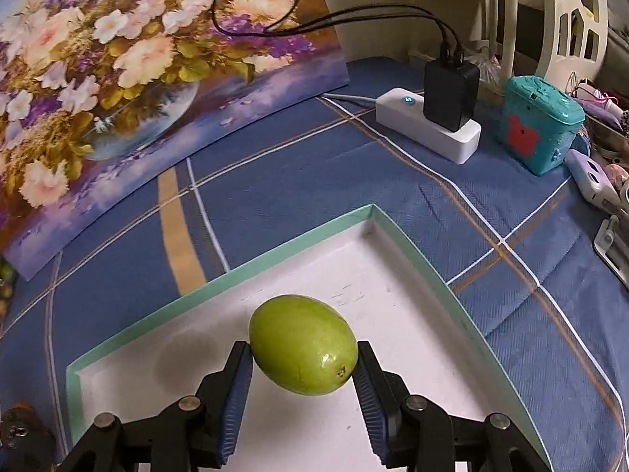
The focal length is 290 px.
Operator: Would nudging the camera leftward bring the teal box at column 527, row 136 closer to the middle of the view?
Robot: No
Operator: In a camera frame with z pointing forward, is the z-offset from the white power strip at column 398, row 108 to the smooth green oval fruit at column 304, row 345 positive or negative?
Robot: Negative
